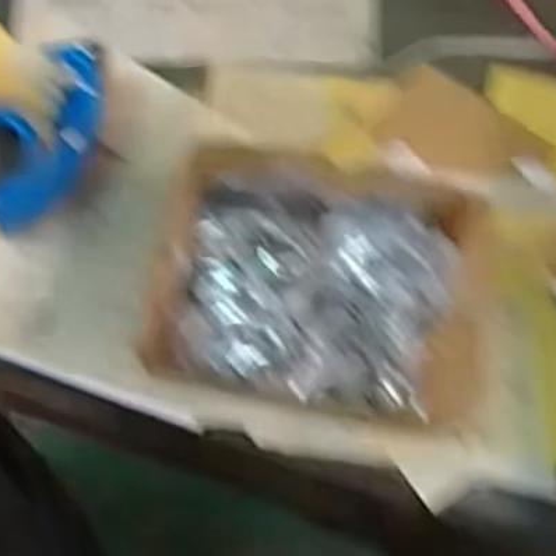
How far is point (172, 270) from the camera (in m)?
0.498
